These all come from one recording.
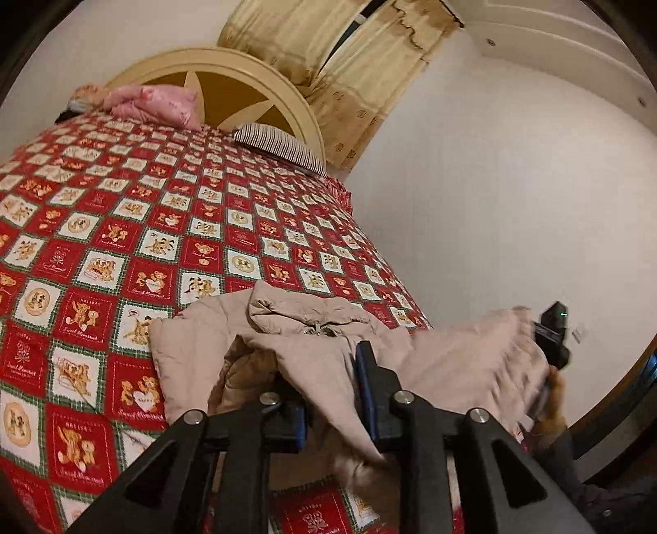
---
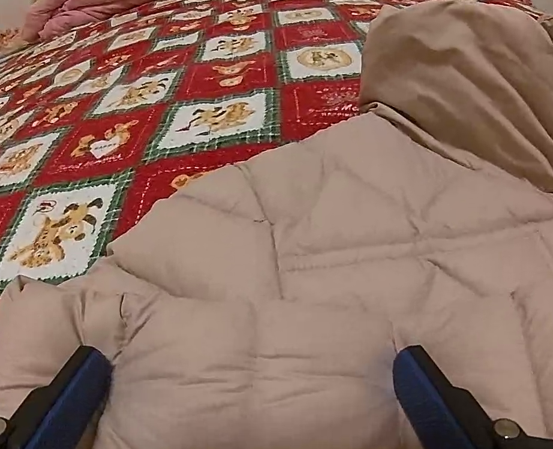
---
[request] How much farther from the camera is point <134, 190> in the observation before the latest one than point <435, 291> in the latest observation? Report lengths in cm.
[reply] 31.1 cm
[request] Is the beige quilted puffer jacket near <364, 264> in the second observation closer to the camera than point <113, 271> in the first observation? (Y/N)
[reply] Y
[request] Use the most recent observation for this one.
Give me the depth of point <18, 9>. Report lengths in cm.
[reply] 117.4 cm
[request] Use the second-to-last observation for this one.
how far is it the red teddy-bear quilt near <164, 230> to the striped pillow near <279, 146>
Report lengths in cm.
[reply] 111.6 cm
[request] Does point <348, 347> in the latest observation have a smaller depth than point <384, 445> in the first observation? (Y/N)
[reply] N
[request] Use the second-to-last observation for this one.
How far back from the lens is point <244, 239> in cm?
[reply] 54.9 cm
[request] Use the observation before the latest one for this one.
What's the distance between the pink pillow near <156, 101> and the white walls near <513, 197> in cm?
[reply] 208.0 cm
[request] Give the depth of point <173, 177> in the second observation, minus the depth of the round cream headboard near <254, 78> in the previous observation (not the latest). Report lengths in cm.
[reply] -95.9 cm
